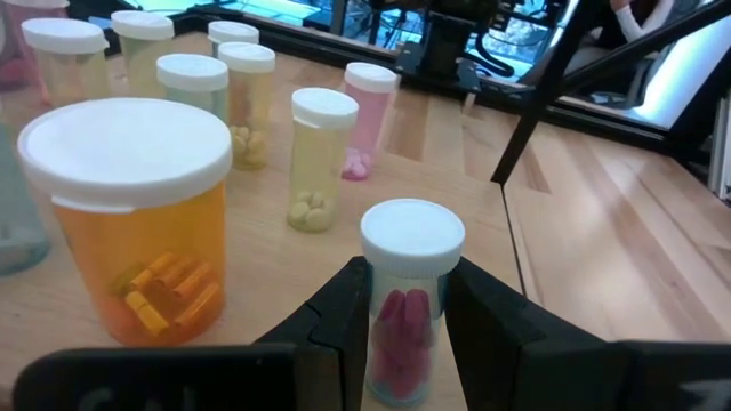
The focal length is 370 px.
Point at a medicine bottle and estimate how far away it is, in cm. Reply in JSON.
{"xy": [323, 109], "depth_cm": 14.0}
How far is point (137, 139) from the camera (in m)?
0.09
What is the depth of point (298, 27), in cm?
58.9
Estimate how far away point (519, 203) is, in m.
0.33
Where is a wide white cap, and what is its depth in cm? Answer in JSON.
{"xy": [122, 154], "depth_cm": 8.2}
